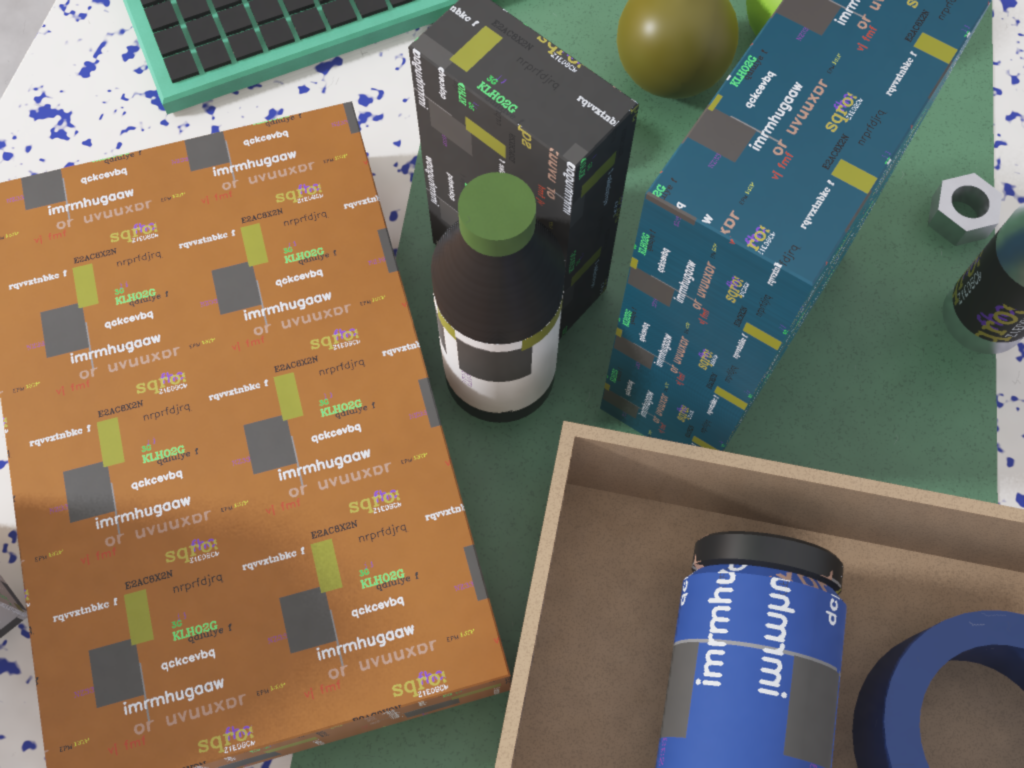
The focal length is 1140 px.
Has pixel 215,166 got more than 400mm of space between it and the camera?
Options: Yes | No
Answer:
Yes
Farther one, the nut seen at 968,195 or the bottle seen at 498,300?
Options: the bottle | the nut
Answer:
the nut
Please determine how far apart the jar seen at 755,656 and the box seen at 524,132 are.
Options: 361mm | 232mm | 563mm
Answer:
232mm
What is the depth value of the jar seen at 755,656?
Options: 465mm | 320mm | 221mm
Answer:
465mm
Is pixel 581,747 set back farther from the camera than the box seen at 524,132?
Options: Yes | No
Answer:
Yes
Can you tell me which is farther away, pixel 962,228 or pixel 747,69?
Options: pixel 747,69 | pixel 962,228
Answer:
pixel 962,228
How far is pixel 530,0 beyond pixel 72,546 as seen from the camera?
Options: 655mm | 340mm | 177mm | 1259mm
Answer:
177mm
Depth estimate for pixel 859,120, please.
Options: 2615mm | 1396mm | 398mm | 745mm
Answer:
398mm
